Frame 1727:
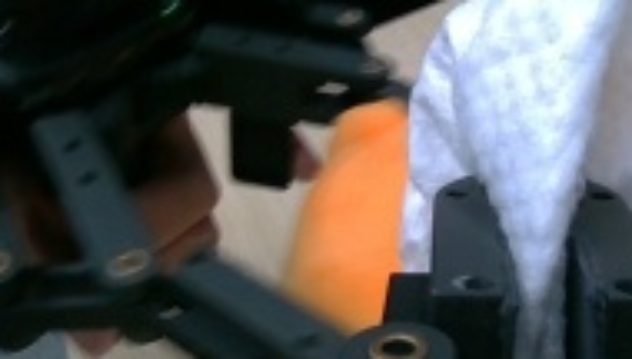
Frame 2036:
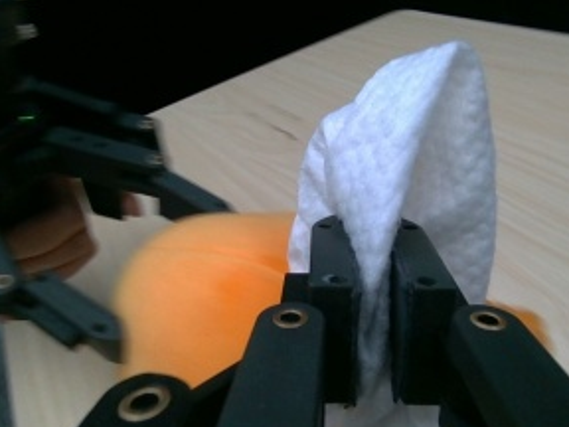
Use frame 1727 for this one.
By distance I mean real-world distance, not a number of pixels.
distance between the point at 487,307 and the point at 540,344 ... 1.4 cm.
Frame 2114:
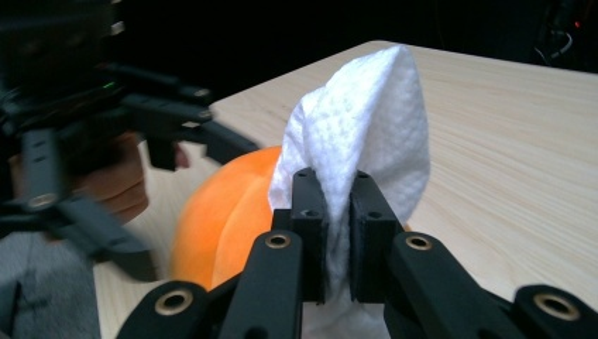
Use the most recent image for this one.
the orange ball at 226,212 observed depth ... 10.8 cm.
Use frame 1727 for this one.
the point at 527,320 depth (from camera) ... 8.2 cm.
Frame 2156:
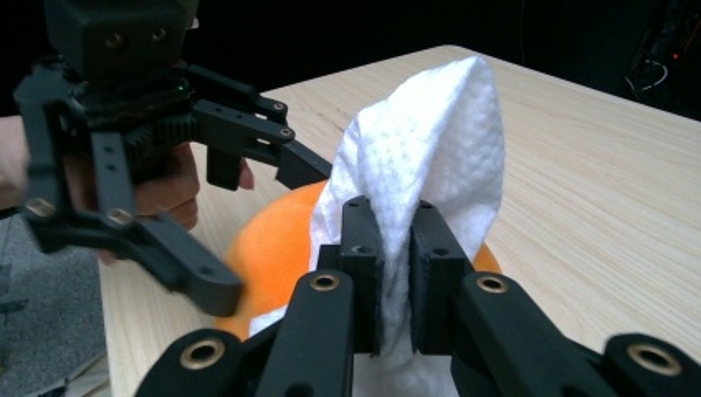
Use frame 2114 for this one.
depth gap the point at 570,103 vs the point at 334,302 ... 26.3 cm.
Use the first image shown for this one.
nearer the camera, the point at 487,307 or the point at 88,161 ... The point at 487,307.
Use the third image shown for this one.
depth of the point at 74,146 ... 15.4 cm.
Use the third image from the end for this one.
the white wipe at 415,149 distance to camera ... 8.4 cm.
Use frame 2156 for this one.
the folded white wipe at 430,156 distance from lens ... 8.5 cm.
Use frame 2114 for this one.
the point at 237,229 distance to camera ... 10.3 cm.
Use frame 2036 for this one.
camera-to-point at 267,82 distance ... 52.2 cm.
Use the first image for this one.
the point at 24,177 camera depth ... 16.9 cm.
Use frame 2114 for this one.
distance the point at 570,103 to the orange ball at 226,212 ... 42.3 cm.
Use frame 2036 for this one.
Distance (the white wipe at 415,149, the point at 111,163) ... 13.4 cm.
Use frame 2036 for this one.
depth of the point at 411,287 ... 7.2 cm.
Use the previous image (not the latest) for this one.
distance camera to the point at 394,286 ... 6.9 cm.
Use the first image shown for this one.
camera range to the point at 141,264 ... 13.9 cm.
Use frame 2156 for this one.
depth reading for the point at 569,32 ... 139.9 cm.
